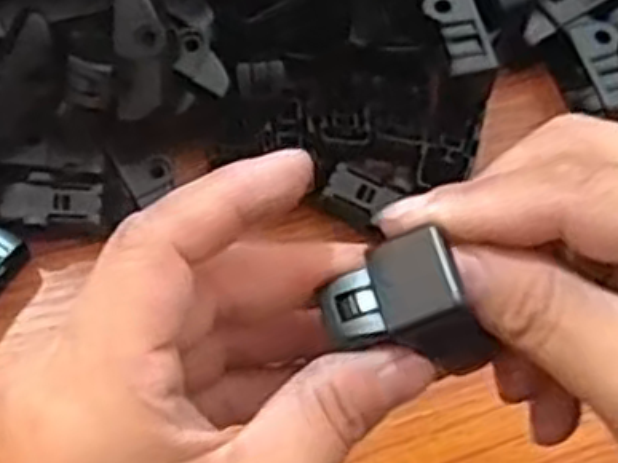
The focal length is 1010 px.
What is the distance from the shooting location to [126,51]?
12.64 inches

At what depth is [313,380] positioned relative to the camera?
0.719ft

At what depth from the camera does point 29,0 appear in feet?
1.116

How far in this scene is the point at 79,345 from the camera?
191 millimetres

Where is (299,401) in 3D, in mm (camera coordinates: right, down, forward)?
(-3, 36, 216)

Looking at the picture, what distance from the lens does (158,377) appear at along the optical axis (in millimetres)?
193

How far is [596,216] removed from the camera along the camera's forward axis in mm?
210

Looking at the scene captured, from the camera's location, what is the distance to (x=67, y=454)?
0.620 ft

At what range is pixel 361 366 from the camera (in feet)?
0.727

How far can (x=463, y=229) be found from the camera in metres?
0.219

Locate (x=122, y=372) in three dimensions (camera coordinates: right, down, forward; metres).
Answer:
(-0.036, 0.027, 0.189)
